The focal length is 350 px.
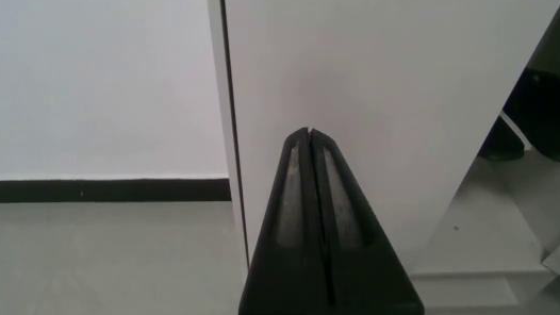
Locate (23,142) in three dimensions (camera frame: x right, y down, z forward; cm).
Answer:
(-53.8, -3.3, 73.1)

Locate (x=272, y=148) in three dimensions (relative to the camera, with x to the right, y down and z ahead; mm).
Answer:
(-8, -9, 343)

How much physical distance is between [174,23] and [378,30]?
1.319ft

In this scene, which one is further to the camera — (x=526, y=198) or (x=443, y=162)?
(x=526, y=198)

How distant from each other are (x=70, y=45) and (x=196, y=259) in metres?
0.472

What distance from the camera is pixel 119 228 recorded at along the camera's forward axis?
79.6 centimetres

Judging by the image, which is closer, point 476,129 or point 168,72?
point 476,129

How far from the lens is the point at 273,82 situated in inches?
11.49

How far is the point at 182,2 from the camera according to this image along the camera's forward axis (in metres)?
0.539

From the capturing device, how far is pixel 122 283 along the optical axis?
711mm

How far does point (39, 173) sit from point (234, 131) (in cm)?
69.4

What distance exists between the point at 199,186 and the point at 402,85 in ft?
1.993

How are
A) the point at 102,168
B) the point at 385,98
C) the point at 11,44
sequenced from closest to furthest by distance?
the point at 385,98
the point at 11,44
the point at 102,168

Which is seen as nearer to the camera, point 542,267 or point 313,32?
point 313,32

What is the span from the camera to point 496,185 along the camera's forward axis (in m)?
0.709

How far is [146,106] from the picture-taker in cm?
67.3

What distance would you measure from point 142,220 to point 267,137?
0.593 metres

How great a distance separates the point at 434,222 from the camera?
0.455m

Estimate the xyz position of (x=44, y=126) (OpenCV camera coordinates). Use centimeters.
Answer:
(-47.6, -6.4, 70.3)

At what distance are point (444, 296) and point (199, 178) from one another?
0.572 m

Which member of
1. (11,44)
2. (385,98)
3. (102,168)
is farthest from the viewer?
(102,168)

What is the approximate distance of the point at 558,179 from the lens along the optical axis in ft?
1.878

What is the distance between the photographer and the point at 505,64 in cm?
29.5
